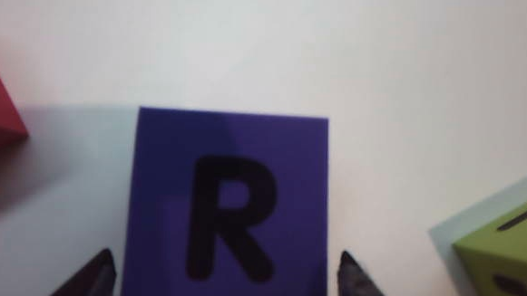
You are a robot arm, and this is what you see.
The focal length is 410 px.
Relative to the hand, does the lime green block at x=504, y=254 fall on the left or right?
right

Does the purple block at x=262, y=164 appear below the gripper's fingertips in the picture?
no

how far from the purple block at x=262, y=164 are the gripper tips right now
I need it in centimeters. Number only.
2.5

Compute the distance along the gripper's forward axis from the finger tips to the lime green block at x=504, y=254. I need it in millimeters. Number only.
25

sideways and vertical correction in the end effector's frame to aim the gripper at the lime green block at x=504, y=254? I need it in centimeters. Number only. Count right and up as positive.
8.3, -2.4

